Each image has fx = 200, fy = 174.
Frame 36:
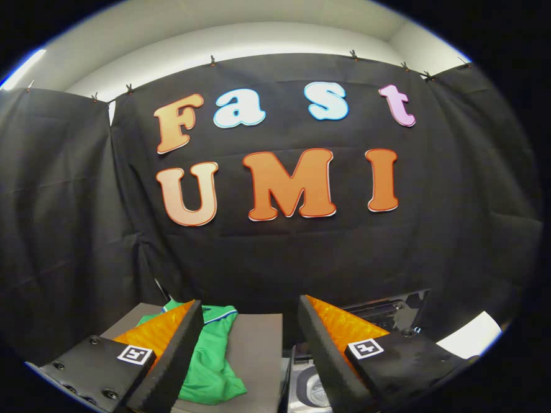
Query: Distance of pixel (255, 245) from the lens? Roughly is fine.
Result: 92cm
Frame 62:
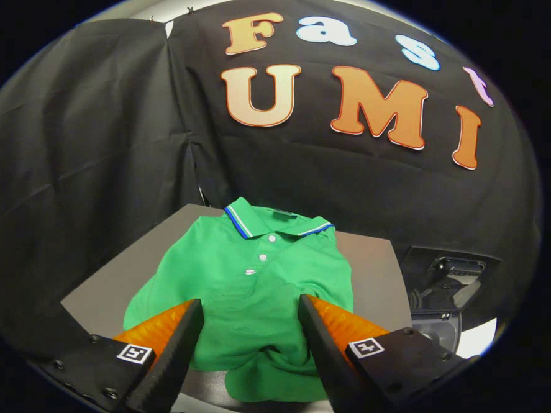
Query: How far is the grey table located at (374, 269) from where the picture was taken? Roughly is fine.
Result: 26cm
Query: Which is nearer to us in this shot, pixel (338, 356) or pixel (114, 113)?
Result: pixel (338, 356)
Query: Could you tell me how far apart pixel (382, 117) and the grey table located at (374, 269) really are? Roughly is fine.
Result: 67cm
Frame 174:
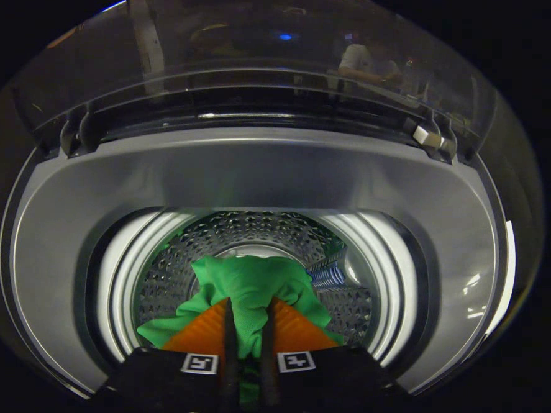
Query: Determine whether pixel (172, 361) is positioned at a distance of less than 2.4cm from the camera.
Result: no
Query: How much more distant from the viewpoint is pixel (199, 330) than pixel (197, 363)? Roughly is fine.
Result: 3cm
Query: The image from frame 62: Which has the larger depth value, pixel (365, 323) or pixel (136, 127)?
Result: pixel (136, 127)
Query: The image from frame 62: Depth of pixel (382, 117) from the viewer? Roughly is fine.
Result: 63cm
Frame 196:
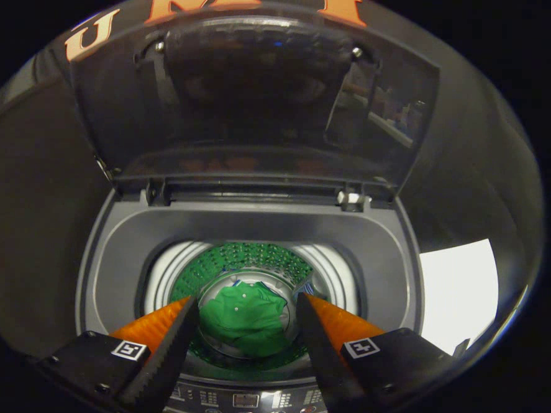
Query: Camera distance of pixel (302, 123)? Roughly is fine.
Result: 21cm
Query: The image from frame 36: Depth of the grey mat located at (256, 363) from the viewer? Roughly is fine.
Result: 24cm
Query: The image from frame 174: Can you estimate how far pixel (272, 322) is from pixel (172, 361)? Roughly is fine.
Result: 6cm
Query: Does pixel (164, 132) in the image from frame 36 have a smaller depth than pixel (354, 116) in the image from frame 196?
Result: no
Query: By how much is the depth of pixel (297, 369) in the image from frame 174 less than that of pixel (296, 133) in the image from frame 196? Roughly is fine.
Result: 17cm
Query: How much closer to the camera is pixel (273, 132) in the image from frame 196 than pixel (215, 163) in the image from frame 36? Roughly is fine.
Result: 68cm
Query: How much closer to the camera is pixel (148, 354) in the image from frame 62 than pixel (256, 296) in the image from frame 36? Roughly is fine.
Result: 92cm
